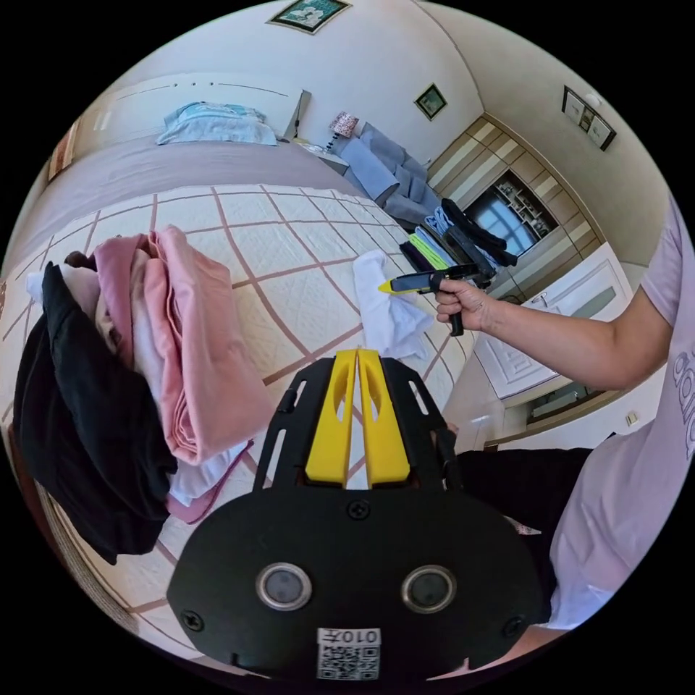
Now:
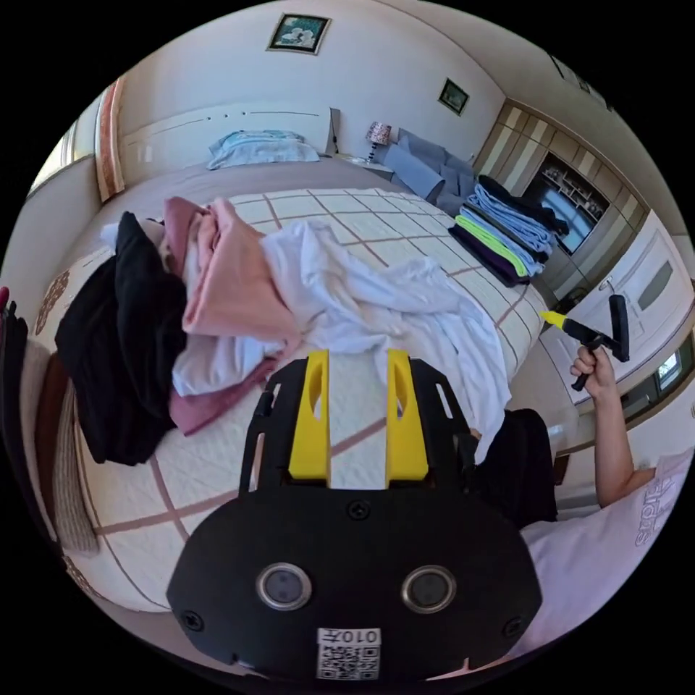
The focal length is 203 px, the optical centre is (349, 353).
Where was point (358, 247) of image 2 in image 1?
[315, 272]
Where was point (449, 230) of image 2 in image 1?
[401, 246]
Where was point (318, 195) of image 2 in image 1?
[272, 194]
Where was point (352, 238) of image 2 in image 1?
[308, 258]
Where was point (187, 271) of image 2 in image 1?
[140, 353]
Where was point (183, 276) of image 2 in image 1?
[136, 359]
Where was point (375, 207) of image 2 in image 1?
[331, 214]
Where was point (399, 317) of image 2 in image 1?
hidden
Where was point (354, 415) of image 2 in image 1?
hidden
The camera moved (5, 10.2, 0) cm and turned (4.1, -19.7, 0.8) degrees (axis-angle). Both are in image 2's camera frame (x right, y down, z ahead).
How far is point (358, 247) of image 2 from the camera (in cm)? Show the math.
Match in image 1: (315, 272)
Lens distortion: too large to triangulate
Depth by eye: about 44.8 cm
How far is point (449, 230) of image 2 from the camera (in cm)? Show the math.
Match in image 1: (401, 246)
Lens distortion: too large to triangulate
Depth by eye: about 68.8 cm
